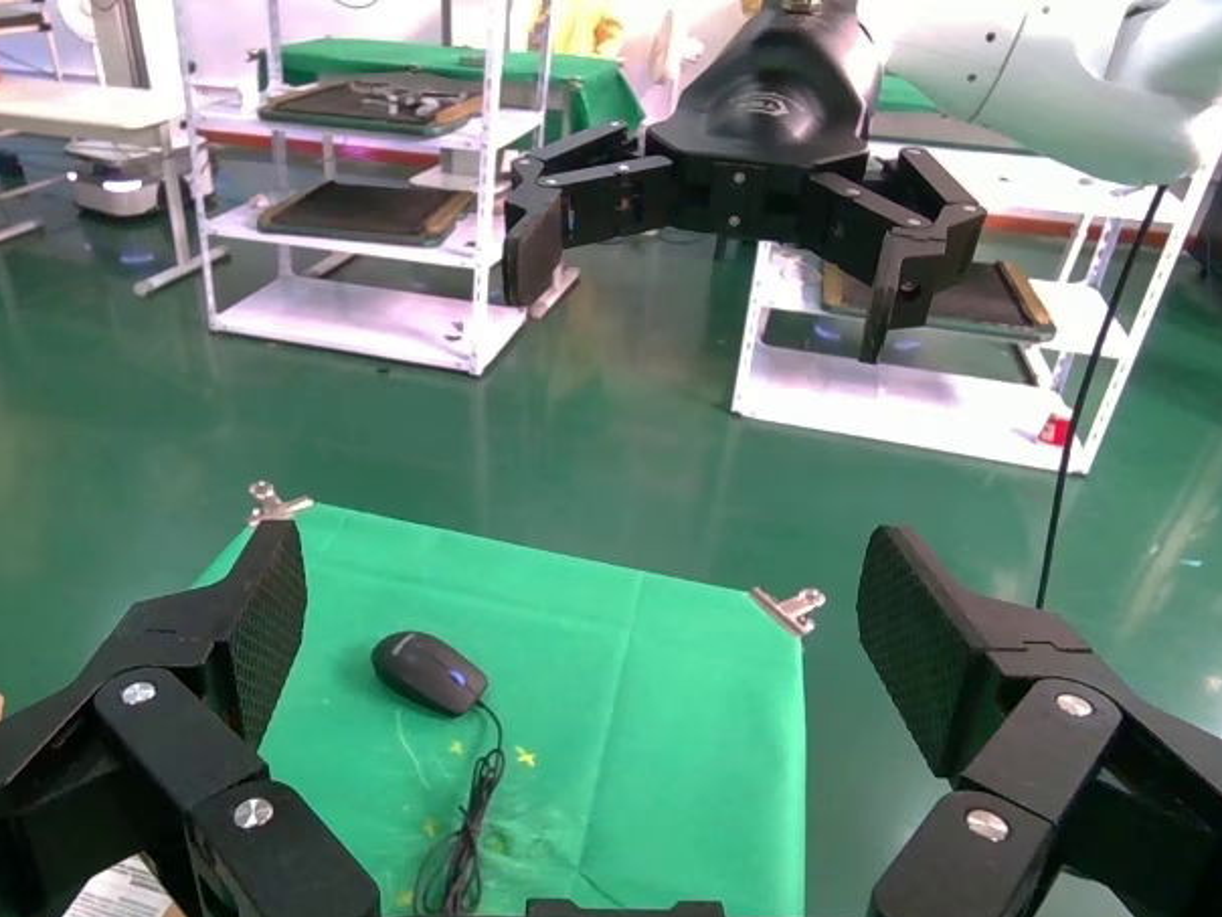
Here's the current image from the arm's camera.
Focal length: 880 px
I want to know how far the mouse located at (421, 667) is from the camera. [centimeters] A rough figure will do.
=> about 73 cm
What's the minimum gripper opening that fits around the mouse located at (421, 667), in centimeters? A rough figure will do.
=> about 5 cm
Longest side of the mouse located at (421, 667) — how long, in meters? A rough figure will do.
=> about 0.10 m
